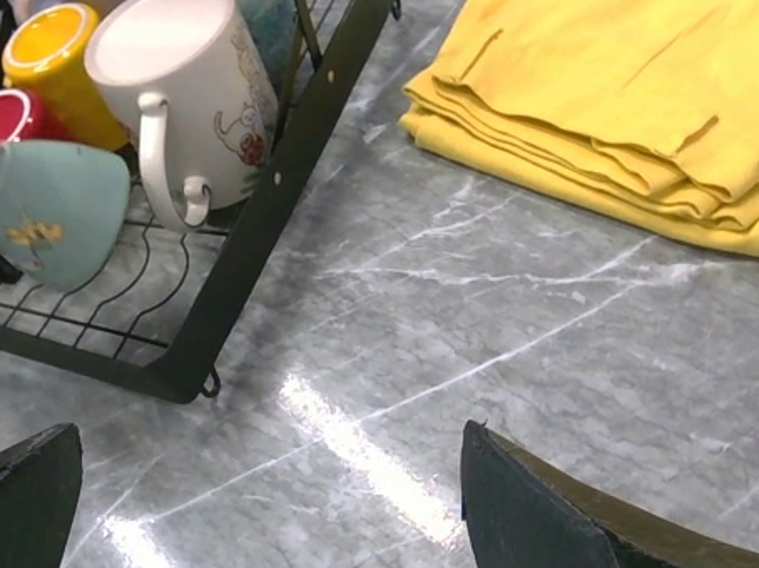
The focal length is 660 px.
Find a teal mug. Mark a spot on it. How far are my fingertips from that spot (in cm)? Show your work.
Where the fingertips would meet: pixel (266, 441), depth ≈ 14.9 cm
Teal mug: pixel (52, 213), depth ≈ 35.1 cm
Ahead = object depth - fingertip depth = 35.1 - 14.9 = 20.2 cm
Right of the fingertips ≈ -12.2 cm
Down from the fingertips ≈ -9.7 cm
Straight-line distance = √(ahead² + right² + down²) = √(20.2² + (-12.2)² + (-9.7)²) = 25.5 cm
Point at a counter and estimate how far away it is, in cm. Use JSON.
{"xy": [410, 378], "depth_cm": 38.8}
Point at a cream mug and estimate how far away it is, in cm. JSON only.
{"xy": [186, 86], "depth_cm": 38.4}
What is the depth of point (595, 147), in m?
0.39
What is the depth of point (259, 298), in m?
0.45
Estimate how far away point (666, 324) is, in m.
0.36
